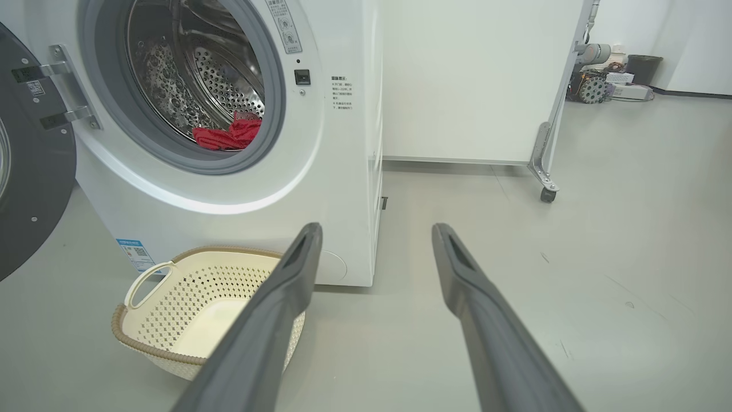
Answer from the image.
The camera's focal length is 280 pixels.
From the lens, the surface at (x=330, y=40) is about 0.348 m away.
The image puts the surface at (x=382, y=191) at a depth of 0.986 m.
Given the surface at (x=625, y=364) and the surface at (x=672, y=146), the farther one from the lens is the surface at (x=672, y=146).
The 3D distance between the surface at (x=382, y=191) and the surface at (x=614, y=256) comes to 0.667 m.
The camera sees the surface at (x=614, y=256) at a depth of 0.699 m.
In camera coordinates, the surface at (x=480, y=87) has a depth of 0.896 m.
Looking through the camera, the surface at (x=112, y=365) is about 0.490 m away.
